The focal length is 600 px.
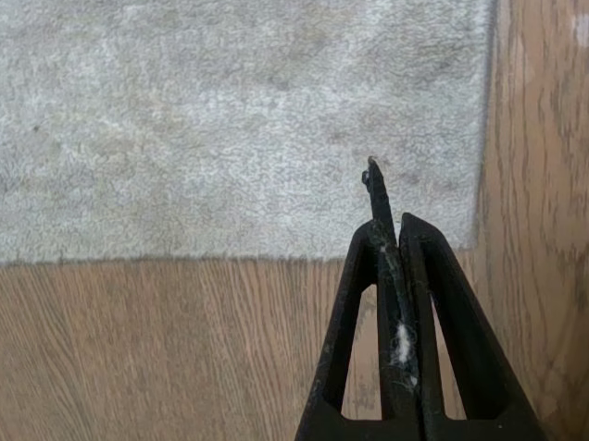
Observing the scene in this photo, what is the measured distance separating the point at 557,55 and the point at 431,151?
11.2 centimetres

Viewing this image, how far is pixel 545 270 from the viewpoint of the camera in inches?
18.86

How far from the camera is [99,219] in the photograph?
0.496m

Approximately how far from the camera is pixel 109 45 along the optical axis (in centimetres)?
44.9

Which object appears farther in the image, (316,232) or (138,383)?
(138,383)

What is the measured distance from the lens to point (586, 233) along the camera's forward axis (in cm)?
46.5

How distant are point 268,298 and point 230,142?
0.138 meters

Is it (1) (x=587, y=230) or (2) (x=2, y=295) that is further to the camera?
(2) (x=2, y=295)

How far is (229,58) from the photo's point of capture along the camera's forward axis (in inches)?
17.35

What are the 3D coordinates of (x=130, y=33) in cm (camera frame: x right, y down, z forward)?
(-11.4, -13.0, 44.4)

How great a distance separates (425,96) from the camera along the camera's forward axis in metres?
0.427

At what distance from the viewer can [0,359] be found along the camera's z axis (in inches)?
22.30

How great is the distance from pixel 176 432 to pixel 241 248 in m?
0.213

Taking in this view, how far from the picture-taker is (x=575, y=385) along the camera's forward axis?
51.2 cm

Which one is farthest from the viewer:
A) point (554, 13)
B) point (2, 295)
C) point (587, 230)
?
point (2, 295)

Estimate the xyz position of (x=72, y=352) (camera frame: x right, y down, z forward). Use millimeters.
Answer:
(-198, 120, 554)

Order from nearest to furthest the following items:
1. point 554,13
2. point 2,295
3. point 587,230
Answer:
point 554,13 < point 587,230 < point 2,295

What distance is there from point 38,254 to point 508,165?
38.6 cm

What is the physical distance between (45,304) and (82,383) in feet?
0.272

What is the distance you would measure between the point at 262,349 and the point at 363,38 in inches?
10.81

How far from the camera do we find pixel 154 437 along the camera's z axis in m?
0.577

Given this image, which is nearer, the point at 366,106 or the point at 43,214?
the point at 366,106

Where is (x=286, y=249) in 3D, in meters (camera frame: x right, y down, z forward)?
(-0.005, 0.023, 0.473)
